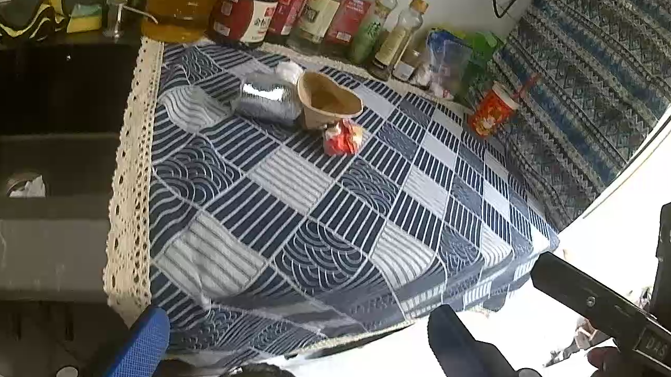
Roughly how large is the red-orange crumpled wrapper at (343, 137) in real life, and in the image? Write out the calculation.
Real size ≈ 4.4 cm
Edges: (343, 120), (343, 156)
Size in pixels = 156 - 120 = 36 px
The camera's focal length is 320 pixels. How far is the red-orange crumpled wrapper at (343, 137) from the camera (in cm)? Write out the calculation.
Depth = focal length × real size / size in pixels = 320 × 4.4 / 36 = 39.1 cm
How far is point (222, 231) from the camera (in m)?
0.28
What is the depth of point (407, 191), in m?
0.43
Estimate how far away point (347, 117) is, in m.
0.35
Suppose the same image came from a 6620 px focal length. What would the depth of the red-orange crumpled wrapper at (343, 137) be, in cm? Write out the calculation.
Depth = focal length × real size / size in pixels = 6620 × 4.4 / 36 = 809.1 cm
